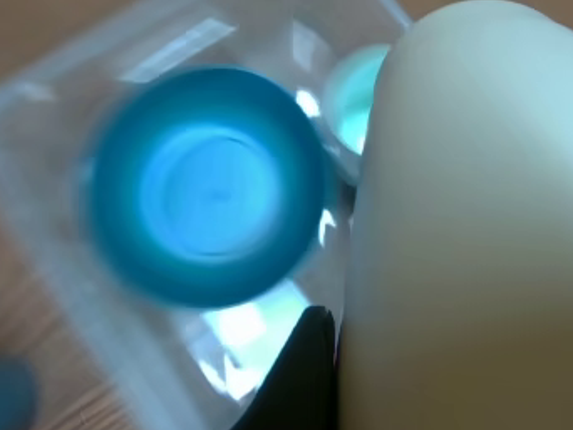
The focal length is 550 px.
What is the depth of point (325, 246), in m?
0.456
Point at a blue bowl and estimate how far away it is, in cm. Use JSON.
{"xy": [210, 173], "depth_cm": 43.1}
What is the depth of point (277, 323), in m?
0.436
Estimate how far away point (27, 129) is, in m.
0.449
